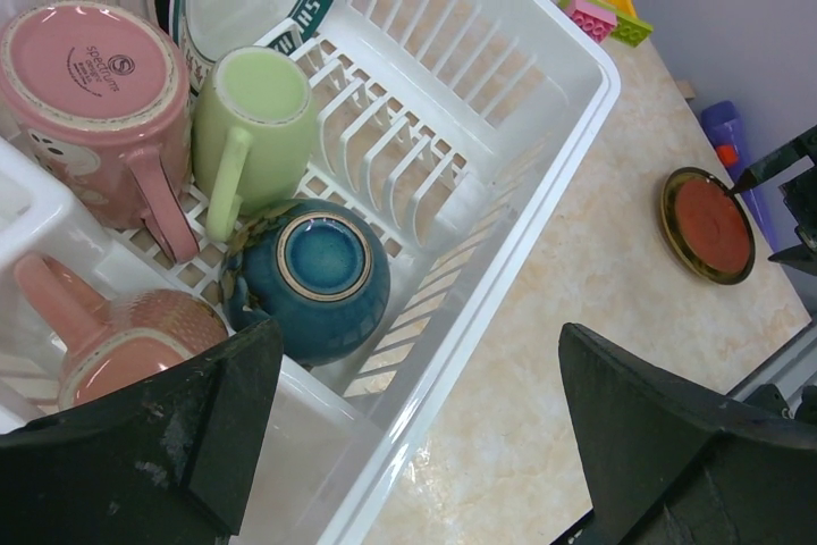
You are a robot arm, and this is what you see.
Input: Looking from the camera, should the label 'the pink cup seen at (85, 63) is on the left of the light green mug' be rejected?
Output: no
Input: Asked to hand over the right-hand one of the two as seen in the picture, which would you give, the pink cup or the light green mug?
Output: the light green mug
